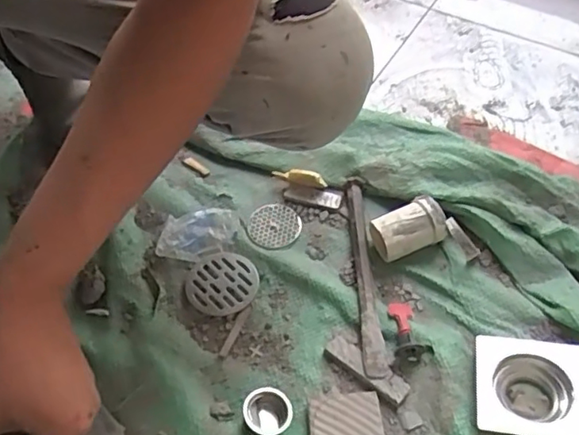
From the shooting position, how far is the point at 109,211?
39.1 centimetres

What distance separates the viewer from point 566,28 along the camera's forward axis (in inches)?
35.42

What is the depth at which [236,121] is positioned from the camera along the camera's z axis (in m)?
0.508

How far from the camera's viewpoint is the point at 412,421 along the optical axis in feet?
1.851

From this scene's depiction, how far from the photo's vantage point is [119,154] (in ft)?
1.273

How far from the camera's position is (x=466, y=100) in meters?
0.815

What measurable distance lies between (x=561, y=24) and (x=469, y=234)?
47.0 cm

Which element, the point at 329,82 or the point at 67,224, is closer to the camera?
the point at 67,224

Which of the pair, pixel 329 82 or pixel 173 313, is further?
pixel 173 313

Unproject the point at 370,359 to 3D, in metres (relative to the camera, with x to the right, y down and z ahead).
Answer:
(0.081, 0.142, 0.585)

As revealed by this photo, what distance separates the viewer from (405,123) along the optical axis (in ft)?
2.528

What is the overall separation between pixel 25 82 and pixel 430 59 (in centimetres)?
57.0

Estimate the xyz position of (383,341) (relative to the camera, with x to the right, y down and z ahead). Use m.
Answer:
(0.096, 0.127, 0.601)

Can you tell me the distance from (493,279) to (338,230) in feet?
0.599

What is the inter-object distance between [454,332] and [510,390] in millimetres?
76

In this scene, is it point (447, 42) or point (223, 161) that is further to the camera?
point (447, 42)

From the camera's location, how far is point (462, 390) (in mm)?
571

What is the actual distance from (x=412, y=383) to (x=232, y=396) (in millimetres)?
179

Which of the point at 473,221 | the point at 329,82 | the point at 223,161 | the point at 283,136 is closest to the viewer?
the point at 329,82

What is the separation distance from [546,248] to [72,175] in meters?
0.502

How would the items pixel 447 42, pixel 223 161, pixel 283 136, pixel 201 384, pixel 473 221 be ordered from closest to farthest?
pixel 283 136
pixel 201 384
pixel 473 221
pixel 223 161
pixel 447 42

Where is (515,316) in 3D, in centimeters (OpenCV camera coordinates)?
(23.8, 10.4, 61.5)

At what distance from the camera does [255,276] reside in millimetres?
666
